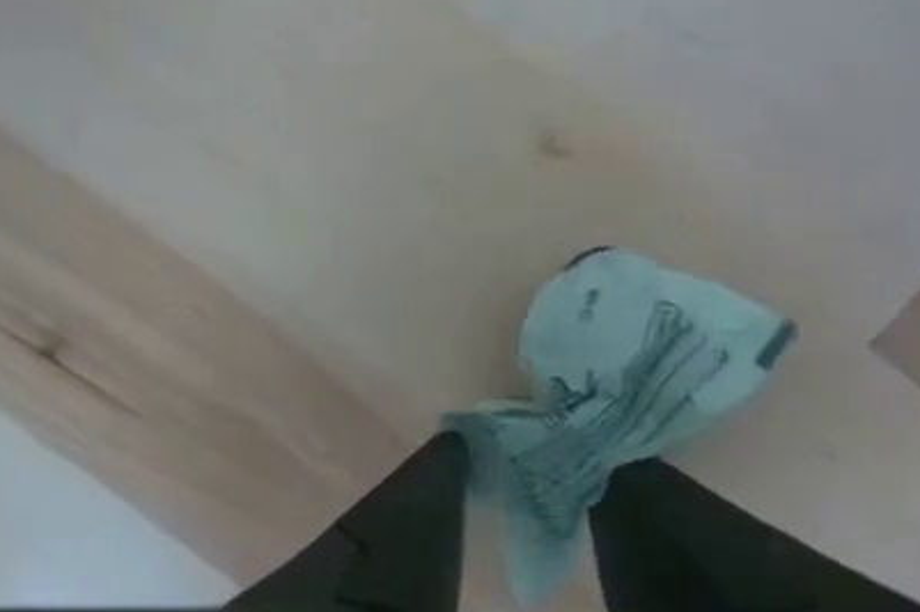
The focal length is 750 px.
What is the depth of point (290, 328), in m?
0.104
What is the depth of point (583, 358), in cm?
8.9
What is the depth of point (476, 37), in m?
0.094
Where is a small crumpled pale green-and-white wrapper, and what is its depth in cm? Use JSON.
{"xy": [625, 383], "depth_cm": 8.8}
